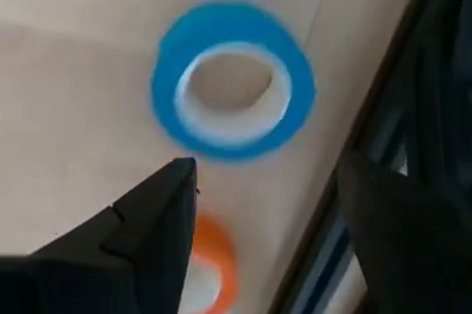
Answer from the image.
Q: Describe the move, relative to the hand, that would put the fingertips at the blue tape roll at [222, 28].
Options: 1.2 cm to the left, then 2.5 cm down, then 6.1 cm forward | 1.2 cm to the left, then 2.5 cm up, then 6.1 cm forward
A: 1.2 cm to the left, then 2.5 cm up, then 6.1 cm forward
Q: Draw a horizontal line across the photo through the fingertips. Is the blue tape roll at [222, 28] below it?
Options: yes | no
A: no
